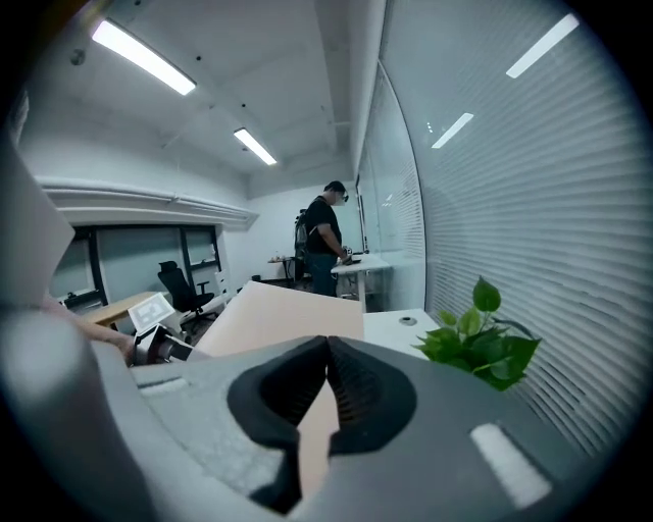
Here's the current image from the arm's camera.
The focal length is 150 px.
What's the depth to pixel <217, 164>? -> 288 centimetres.
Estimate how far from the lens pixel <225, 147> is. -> 253 centimetres.
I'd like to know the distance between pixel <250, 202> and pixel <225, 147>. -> 175 centimetres.
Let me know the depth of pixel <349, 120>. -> 249 centimetres.
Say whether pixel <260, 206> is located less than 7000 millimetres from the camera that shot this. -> Yes.
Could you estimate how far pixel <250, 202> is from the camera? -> 411 centimetres.
